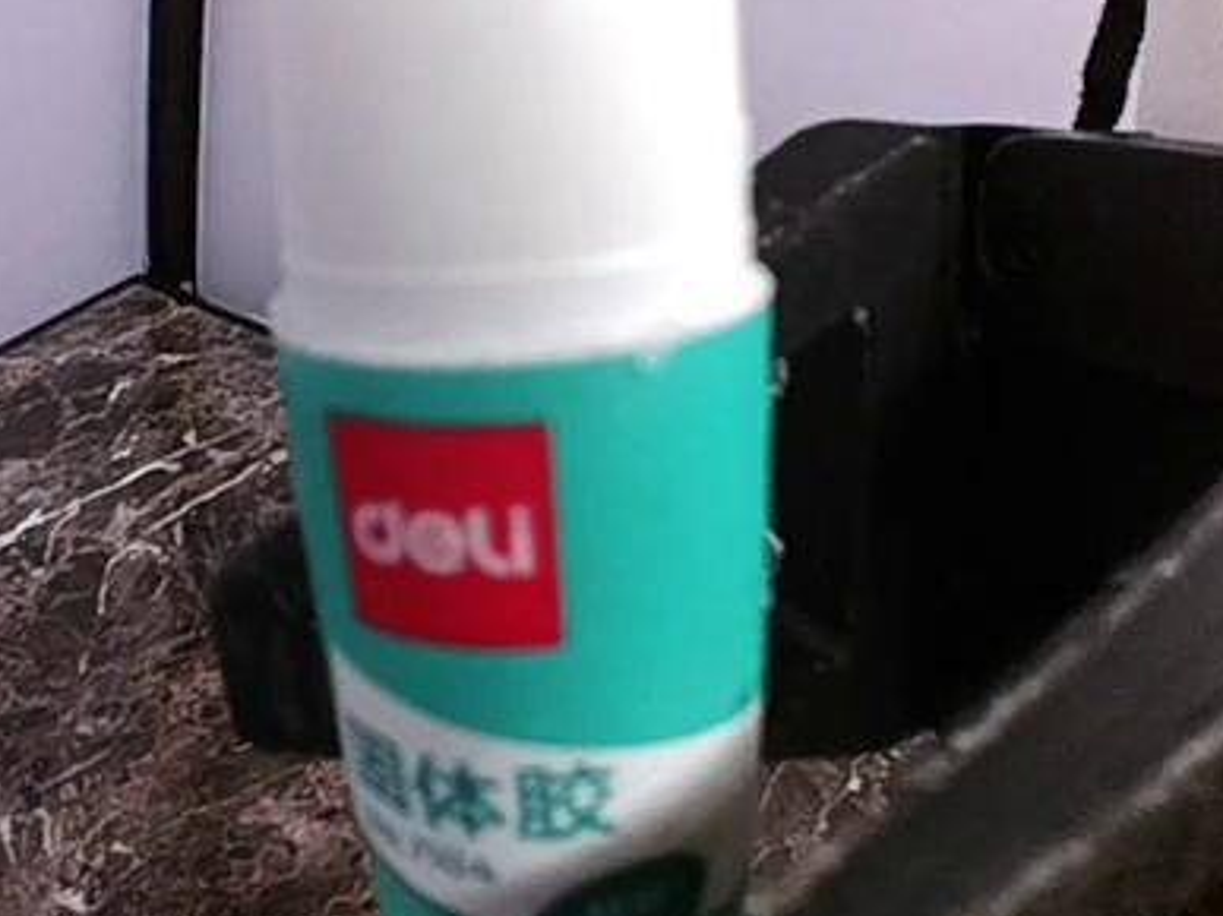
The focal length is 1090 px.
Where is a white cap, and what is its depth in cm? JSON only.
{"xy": [507, 42], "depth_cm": 3.9}
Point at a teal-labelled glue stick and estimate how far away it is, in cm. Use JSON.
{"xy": [523, 311], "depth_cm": 4.1}
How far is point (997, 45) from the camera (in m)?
0.520
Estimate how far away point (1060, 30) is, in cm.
50.1
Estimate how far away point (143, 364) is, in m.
0.668
